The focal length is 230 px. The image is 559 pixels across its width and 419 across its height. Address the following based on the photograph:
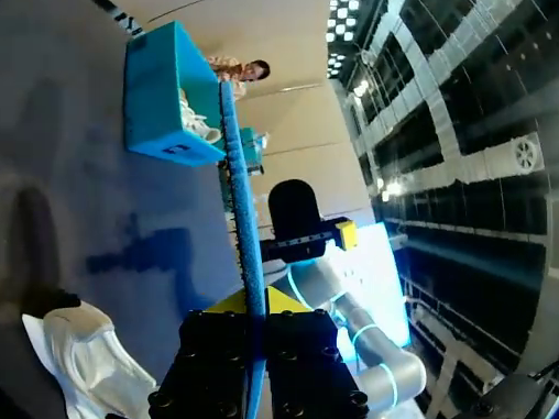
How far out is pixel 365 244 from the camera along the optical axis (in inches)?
70.00

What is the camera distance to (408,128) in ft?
15.291

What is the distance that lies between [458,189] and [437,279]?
2164 millimetres

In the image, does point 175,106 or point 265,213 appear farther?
point 265,213

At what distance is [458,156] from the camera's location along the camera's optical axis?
3304mm

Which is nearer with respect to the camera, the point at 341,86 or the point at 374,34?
the point at 374,34

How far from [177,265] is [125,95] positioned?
1.416ft

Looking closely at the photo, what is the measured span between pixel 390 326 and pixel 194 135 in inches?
68.95

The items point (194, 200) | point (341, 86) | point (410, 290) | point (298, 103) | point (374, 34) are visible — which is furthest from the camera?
point (341, 86)

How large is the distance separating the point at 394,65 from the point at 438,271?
4875 millimetres

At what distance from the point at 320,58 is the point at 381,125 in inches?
157.97

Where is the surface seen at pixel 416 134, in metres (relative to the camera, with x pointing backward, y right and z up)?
(-4.461, 3.167, 1.647)

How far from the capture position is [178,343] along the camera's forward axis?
45.8cm

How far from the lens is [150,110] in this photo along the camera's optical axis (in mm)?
376

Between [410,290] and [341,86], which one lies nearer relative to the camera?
[410,290]

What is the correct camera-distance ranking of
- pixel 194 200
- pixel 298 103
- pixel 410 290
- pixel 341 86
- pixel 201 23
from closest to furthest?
pixel 194 200, pixel 201 23, pixel 298 103, pixel 410 290, pixel 341 86

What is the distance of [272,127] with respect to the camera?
2562 millimetres

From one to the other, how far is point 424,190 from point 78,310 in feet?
18.831

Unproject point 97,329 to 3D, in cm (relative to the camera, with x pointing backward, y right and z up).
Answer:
(-14.2, -16.1, -11.3)

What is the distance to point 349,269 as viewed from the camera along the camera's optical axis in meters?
1.714

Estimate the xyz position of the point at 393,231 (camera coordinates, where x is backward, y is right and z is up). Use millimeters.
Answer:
(-5905, 3166, -631)

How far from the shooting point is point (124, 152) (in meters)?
0.385

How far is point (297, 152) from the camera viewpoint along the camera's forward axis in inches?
98.16
